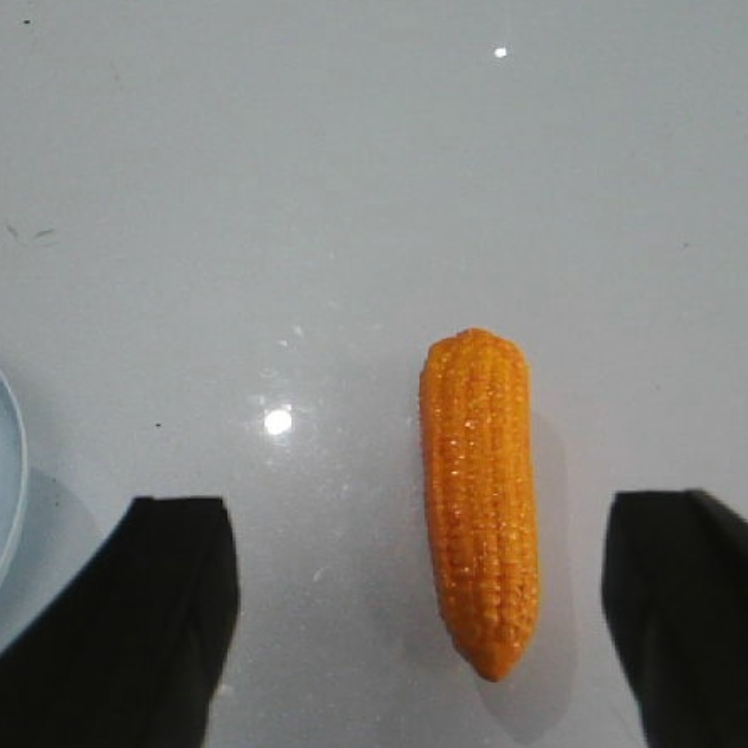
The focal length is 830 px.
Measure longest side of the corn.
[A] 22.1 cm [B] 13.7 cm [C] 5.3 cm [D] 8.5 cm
[B] 13.7 cm
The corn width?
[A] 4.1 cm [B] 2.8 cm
[A] 4.1 cm
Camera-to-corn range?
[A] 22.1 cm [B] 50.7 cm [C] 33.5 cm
[C] 33.5 cm
